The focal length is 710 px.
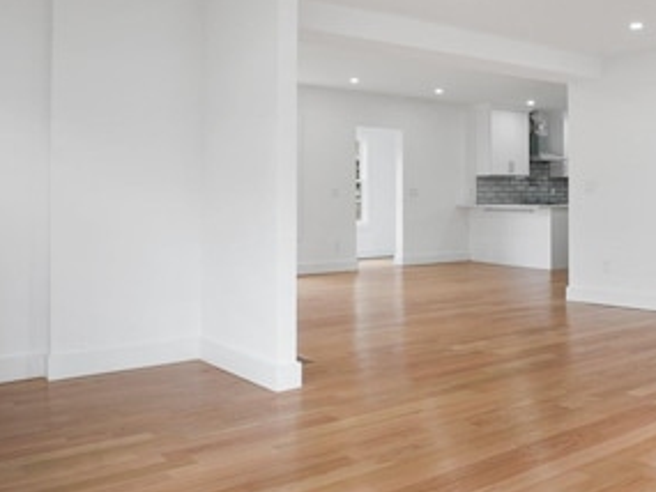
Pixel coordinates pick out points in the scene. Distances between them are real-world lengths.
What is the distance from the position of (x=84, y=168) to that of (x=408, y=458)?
2740mm

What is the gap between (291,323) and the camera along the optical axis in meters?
4.11

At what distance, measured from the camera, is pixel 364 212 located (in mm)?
12417

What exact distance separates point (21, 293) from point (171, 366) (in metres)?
0.98

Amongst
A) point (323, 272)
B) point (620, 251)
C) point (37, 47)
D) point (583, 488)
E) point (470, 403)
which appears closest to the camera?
point (583, 488)

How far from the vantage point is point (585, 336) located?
524 centimetres

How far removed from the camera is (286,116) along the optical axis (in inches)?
157

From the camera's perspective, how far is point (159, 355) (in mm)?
4773

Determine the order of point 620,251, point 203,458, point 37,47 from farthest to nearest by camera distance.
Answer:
point 620,251
point 37,47
point 203,458

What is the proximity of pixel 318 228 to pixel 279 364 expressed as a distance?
6011mm

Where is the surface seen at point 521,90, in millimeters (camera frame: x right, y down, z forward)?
(2706, -2161, 9478)

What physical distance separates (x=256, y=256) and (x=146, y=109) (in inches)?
49.9

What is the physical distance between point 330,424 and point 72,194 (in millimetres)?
2195

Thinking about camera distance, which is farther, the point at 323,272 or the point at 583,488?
the point at 323,272

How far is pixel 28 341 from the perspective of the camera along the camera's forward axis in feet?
15.0

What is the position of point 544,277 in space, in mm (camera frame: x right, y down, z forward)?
(2859, 405, 8997)

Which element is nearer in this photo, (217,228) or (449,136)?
(217,228)

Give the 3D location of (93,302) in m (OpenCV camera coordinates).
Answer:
(-1.41, 0.34, 4.58)

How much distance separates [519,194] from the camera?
11.5 m

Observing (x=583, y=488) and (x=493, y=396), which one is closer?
(x=583, y=488)

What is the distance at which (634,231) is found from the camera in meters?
6.50

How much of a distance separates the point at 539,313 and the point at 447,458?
12.1 ft

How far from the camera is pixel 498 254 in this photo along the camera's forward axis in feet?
35.4
